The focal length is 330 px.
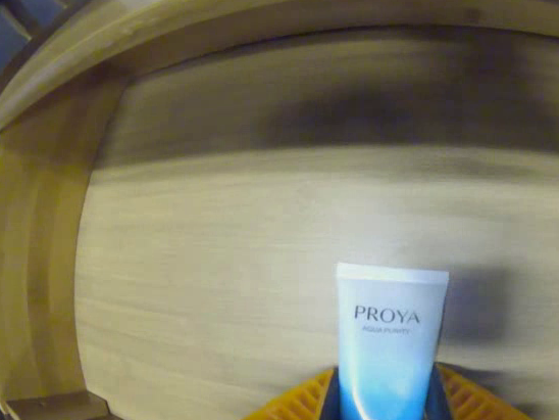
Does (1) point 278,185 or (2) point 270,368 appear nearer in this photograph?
(2) point 270,368

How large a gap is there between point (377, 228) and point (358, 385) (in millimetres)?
82

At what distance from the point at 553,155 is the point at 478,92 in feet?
0.194

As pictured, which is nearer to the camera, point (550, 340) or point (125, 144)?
point (550, 340)

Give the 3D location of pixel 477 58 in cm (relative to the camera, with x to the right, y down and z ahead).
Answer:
(11.0, -11.4, 15.6)

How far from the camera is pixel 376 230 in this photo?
0.149 metres

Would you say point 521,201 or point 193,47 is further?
point 193,47

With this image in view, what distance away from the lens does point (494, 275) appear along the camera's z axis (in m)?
0.121

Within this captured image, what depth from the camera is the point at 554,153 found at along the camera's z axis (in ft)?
0.406

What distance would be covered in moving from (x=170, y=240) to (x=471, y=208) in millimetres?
169

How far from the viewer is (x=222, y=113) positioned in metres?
0.209

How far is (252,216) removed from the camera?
0.177 metres

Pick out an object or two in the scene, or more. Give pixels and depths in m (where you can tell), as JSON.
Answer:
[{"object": "white-and-blue tube", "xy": [388, 372], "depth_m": 0.105}, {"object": "open wooden drawer", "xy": [23, 260]}]

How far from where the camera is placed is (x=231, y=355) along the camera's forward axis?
0.158m

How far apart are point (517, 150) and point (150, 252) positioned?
8.74 inches

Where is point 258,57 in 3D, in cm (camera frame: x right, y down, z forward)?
(-2.5, -12.6, 21.7)

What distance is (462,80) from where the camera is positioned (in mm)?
156

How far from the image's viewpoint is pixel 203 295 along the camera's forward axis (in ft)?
0.571
